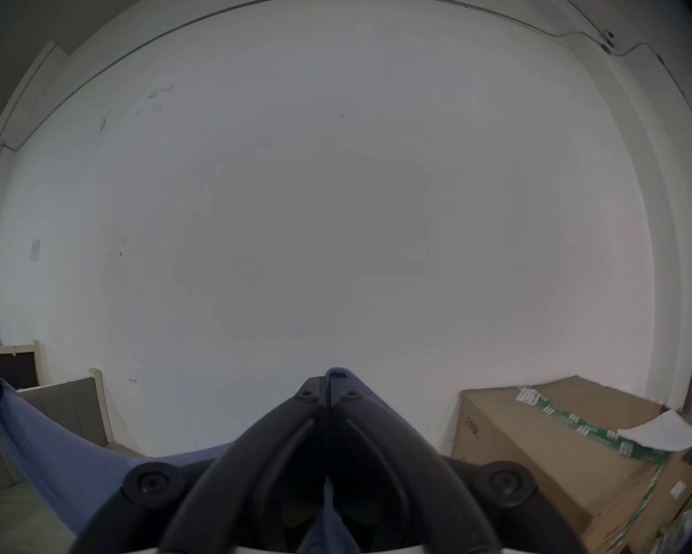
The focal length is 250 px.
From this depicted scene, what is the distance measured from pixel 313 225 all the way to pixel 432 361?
56.8 cm

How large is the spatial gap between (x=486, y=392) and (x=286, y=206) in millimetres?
895

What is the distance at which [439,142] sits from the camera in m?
0.79

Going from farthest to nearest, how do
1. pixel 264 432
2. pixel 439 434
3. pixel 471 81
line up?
pixel 471 81
pixel 439 434
pixel 264 432

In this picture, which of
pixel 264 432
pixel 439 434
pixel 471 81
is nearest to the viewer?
pixel 264 432

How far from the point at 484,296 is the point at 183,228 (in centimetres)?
107.6

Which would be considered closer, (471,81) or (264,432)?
(264,432)

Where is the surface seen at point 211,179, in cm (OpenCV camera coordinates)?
(-49.9, -36.7, 81.1)

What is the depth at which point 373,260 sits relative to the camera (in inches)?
30.04

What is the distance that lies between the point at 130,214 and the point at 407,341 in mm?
1227

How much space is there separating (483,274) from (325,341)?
545mm

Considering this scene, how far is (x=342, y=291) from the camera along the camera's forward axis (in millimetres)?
759

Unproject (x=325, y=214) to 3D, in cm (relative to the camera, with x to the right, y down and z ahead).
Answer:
(-6.3, -19.7, 78.1)

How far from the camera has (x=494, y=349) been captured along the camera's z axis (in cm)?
72.4

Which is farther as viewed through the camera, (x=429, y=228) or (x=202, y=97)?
(x=202, y=97)

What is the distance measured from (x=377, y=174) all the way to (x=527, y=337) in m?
0.76

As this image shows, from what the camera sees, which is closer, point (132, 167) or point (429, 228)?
point (429, 228)

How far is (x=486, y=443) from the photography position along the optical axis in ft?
1.64

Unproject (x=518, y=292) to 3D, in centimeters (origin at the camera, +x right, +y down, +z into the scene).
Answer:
(58.6, 5.3, 73.3)

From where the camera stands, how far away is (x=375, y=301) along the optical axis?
0.75 m

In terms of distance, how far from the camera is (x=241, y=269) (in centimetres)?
77.7

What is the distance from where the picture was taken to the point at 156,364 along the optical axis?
0.76m

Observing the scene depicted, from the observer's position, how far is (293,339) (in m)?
0.75
